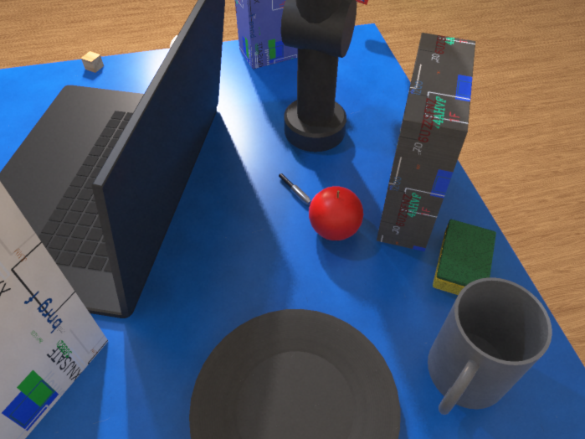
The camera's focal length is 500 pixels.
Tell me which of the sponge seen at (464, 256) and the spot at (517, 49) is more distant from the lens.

The spot at (517, 49)

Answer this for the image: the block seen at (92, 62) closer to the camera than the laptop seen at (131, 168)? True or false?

False

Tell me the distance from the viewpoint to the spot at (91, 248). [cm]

59.6 centimeters

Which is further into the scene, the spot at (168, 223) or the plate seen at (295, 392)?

The spot at (168, 223)

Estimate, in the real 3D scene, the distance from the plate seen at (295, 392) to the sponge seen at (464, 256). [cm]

24.2 centimeters

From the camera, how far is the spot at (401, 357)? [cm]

52.6 centimeters

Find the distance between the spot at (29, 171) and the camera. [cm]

67.3 centimeters

